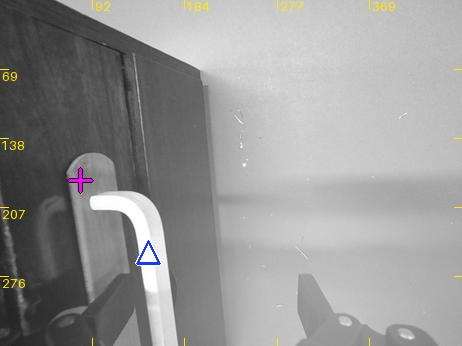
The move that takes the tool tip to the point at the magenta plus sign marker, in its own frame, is 62 millimeters to the left, 63 millimeters up and 27 millimeters back.
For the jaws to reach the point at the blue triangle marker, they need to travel 30 millimeters to the left, 29 millimeters up and 30 millimeters back.
